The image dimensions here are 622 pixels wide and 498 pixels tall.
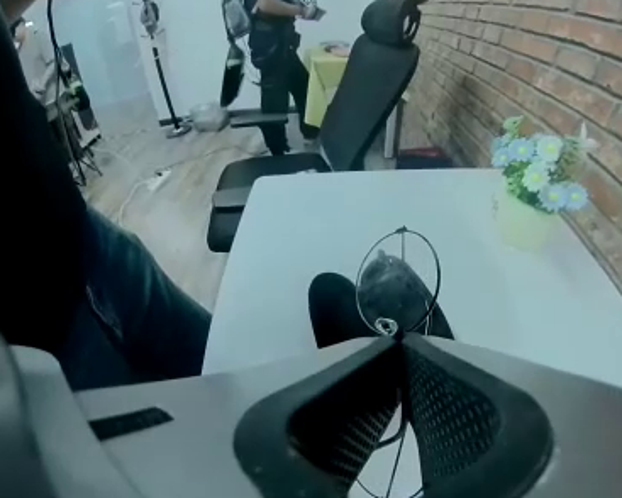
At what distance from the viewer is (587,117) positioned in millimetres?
231

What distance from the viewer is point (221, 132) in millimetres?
2353

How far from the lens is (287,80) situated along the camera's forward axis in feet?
4.975

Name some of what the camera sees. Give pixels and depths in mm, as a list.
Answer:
- pot (524, 222): 285 mm
- case (334, 307): 299 mm

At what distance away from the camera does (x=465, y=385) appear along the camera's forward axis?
6.1cm

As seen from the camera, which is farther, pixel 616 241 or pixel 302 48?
pixel 302 48

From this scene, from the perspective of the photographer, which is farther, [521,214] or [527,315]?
[521,214]

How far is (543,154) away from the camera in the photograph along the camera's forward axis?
0.733 feet

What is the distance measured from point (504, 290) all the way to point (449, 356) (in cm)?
29.4

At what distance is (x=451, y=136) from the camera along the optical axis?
826 millimetres

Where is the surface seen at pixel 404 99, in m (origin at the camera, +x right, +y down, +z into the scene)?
(0.567, -0.999, 1.436)

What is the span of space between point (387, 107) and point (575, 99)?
455 millimetres

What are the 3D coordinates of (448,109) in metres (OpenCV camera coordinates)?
(0.526, -0.568, 0.828)

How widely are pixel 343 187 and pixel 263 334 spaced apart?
0.289 metres

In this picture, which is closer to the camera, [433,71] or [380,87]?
[380,87]

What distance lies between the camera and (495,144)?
32.9 centimetres

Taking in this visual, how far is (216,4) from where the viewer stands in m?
1.778

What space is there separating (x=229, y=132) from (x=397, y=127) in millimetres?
1560
